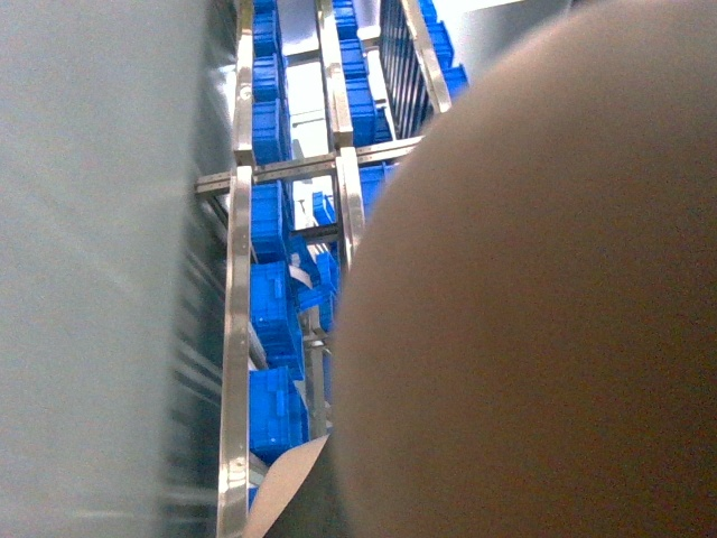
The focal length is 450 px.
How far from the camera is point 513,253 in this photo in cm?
5.7

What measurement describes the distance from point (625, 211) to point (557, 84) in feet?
0.068

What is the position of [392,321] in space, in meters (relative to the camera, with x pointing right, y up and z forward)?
(0.004, -0.007, 0.069)

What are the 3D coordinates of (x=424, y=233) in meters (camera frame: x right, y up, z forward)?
(0.008, 0.006, 0.067)

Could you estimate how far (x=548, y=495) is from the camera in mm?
52

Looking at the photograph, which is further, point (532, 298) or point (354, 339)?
point (354, 339)

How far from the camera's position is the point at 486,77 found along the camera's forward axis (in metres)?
0.077

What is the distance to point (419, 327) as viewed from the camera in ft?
0.210

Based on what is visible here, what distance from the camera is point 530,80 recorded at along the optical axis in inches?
2.50

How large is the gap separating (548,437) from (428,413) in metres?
0.016

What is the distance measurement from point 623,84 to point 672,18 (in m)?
0.012

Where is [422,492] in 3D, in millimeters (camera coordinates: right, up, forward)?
(8, -30, 61)

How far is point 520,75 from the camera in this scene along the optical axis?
6.6 cm

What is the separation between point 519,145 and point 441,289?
0.022m

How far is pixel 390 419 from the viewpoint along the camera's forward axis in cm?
6.6

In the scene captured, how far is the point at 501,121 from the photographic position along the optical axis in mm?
64

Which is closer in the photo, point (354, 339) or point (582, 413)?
point (582, 413)

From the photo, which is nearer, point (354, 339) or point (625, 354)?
point (625, 354)

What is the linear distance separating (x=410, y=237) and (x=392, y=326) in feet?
0.046

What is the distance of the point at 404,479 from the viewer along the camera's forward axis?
6.4cm
